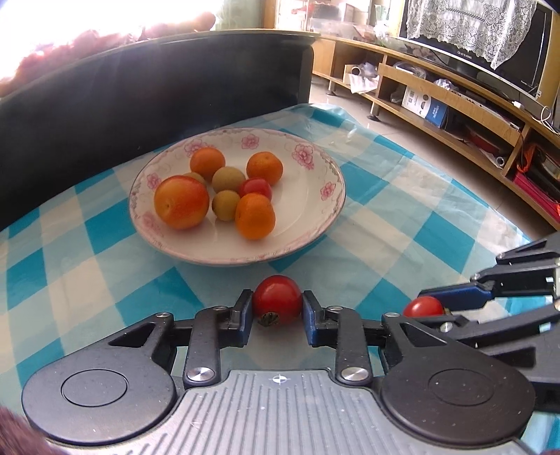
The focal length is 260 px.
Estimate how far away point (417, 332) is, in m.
0.08
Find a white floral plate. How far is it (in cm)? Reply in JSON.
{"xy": [305, 196], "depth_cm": 22.3}
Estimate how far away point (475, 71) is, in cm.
74.0
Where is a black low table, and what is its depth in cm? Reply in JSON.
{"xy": [140, 88], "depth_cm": 22.7}
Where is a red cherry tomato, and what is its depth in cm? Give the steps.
Position in the image: (277, 299)
Edges: (274, 275), (279, 324)
Size in the image = √((279 − 274)² + (324 − 275)²) = 49 px
True size ≈ 2.7 cm
Distance from the camera = focal length × true size / size in the image = 260 × 2.7 / 49 = 14.3 cm
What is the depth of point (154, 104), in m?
0.25
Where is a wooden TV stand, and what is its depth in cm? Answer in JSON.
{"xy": [455, 98], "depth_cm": 70.3}
